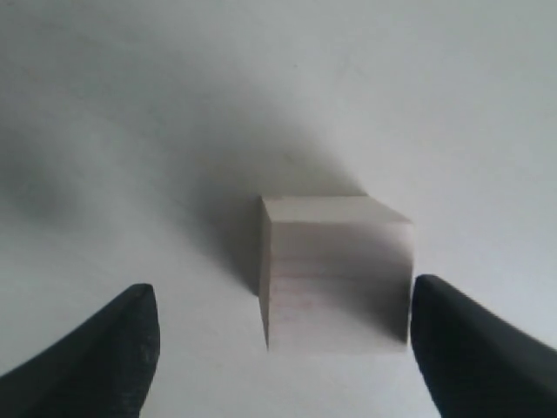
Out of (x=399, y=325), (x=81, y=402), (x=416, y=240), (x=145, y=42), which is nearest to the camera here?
(x=81, y=402)

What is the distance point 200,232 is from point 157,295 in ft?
0.091

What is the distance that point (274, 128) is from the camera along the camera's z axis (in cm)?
14.8

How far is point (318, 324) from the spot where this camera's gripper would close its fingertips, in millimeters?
11

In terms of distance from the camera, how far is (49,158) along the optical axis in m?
0.142

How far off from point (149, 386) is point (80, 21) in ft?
0.378

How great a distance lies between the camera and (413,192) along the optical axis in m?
0.156

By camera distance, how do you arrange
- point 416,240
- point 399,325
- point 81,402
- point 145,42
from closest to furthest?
point 81,402
point 399,325
point 145,42
point 416,240

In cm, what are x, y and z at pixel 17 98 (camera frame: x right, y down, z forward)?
(-8.3, -3.0, 13.8)

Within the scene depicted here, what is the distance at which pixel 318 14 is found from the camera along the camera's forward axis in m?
0.143

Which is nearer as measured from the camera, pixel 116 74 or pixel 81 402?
pixel 81 402

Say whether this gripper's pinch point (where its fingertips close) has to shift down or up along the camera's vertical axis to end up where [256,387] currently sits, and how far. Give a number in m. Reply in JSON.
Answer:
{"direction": "down", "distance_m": 0.040}

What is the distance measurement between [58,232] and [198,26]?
0.083 meters

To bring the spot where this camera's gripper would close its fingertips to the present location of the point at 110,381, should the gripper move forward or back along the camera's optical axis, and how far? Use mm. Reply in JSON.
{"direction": "back", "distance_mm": 48}

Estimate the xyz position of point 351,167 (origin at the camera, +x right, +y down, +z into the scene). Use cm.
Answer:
(2.6, -0.9, 15.2)

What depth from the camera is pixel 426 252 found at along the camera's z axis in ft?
0.527

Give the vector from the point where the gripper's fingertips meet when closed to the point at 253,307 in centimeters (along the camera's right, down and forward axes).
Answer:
(-1.0, 0.9, 3.7)

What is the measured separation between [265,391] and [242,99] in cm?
10.9

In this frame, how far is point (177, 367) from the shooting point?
8.1 centimetres

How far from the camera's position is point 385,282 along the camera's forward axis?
0.114m

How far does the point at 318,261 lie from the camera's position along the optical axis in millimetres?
111

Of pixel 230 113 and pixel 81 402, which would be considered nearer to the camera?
pixel 81 402

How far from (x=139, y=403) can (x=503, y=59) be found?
154 mm

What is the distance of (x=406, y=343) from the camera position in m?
0.083

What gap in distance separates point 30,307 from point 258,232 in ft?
0.271

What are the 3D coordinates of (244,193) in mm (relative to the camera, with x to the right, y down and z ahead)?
(-12, 1, 150)

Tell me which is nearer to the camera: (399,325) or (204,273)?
(399,325)
